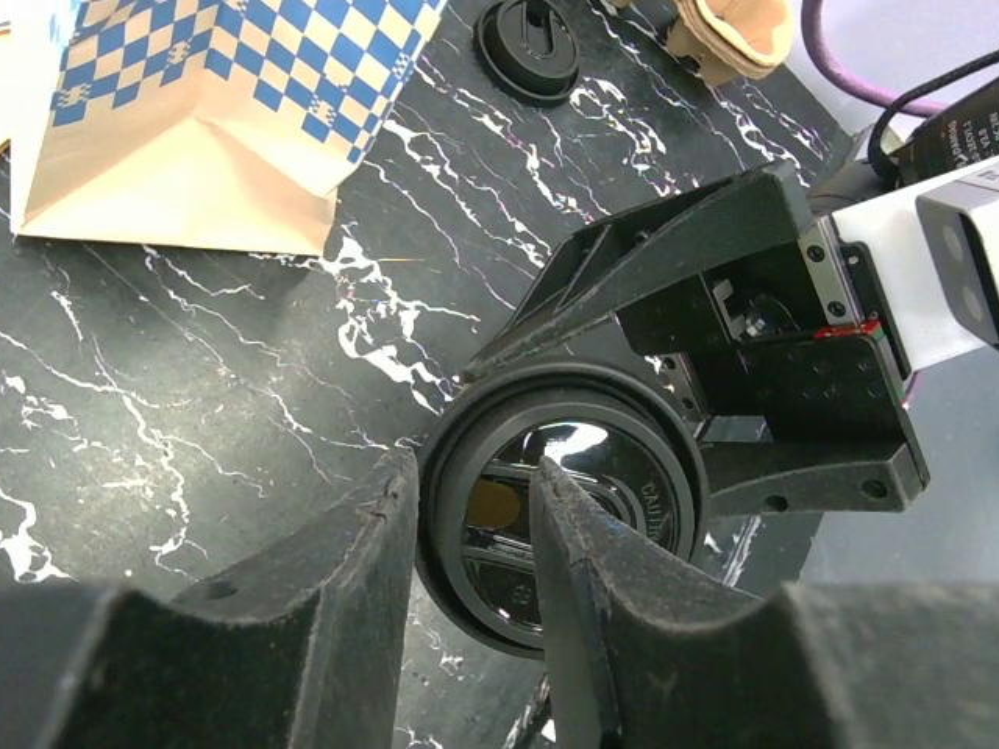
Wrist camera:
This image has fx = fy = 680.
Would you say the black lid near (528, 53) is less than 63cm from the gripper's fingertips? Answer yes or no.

yes

